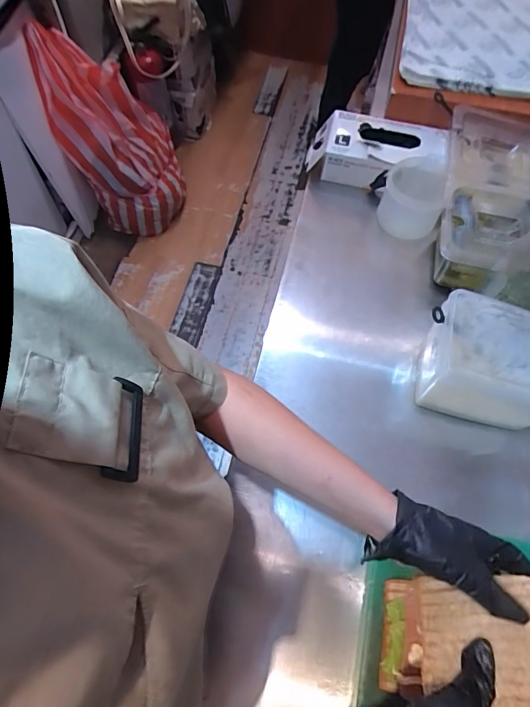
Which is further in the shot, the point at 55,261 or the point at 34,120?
the point at 34,120

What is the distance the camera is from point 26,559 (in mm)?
183

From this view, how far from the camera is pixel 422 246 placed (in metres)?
0.713

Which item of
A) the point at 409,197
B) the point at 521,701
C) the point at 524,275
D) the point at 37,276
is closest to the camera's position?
the point at 37,276

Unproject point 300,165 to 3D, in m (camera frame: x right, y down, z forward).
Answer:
(0.157, -0.834, 1.897)

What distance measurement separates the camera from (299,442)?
0.377m

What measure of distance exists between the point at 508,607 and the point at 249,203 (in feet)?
5.598

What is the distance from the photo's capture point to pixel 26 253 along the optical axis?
0.227 metres

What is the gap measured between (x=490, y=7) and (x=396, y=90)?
0.314 metres

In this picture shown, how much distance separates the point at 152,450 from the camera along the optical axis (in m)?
0.266

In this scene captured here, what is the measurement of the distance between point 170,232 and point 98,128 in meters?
0.431

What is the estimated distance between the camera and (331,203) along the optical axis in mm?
758

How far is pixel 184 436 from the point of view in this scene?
0.309m

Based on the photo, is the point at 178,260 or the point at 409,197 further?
the point at 178,260

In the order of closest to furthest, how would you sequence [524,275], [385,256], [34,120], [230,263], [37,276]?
1. [37,276]
2. [524,275]
3. [385,256]
4. [34,120]
5. [230,263]

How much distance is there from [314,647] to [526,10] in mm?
1106

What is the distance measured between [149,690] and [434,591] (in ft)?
0.763

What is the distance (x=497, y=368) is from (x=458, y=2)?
0.770 m

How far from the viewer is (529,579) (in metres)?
0.352

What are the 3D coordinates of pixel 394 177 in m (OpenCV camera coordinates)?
(0.211, -0.288, 0.698)

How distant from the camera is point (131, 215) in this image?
163.3 cm

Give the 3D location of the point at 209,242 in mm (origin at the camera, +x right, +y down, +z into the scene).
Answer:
(-221, -447, 1719)

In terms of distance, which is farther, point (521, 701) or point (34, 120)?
point (34, 120)
